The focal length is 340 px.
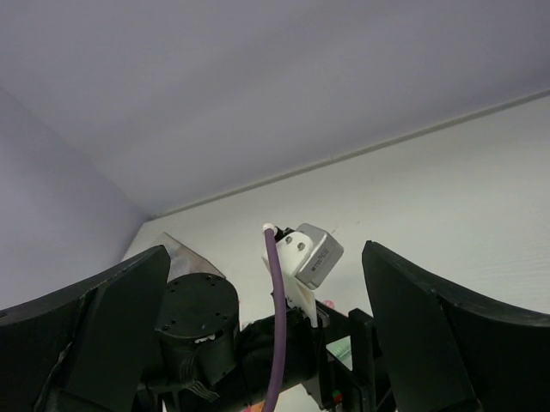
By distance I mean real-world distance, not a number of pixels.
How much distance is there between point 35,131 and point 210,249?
0.550m

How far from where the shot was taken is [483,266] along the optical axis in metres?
0.405

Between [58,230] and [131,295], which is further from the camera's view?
[58,230]

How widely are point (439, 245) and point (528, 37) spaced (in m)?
0.365

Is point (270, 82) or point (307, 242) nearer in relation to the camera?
point (307, 242)

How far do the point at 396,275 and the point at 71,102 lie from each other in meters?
0.909

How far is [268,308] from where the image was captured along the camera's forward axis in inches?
21.32

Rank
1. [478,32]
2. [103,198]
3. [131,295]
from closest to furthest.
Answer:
[131,295], [478,32], [103,198]

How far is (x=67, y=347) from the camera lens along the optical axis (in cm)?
7.8

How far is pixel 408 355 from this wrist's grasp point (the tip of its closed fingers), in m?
0.071

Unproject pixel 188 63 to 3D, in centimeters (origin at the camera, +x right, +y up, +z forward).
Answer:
(-17.4, 28.6, 66.8)

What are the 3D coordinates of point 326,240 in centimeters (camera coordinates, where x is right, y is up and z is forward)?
(3.8, -2.4, 25.7)

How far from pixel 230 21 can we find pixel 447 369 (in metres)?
0.643

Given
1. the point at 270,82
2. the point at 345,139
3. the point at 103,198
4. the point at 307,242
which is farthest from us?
the point at 103,198

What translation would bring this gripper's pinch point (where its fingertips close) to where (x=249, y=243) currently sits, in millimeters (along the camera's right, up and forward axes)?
(-49, -50, 534)

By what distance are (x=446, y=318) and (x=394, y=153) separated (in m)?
0.598

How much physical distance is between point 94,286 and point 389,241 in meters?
0.464

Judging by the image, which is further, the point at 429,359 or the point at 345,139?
the point at 345,139

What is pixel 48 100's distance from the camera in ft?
2.651

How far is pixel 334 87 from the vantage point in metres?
0.646

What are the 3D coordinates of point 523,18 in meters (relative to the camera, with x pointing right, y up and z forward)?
(0.371, 0.286, 0.505)

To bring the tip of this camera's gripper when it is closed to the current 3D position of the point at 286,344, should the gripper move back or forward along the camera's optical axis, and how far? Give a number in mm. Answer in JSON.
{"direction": "forward", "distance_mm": 117}

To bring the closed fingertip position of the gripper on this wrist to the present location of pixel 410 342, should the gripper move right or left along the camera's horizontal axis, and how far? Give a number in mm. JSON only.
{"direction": "right", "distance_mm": 44}

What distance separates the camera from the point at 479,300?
0.083 metres

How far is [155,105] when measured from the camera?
2.481 feet

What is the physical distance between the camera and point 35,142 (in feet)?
2.745

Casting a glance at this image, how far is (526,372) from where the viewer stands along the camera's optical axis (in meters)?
0.055
